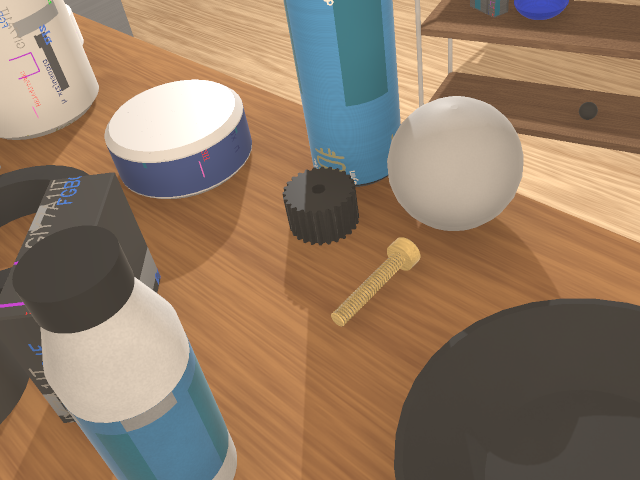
<question>Compared to 6 cm, is the can at column 179, row 139 wider?</question>
<answer>yes</answer>
<question>I'm about to grab the ball. How wide is it (centimetres)? Number only.</question>
<answer>6.3</answer>
<question>I'd like the distance from the camera to the ball. [centimetres] Number only.</question>
<answer>29.6</answer>
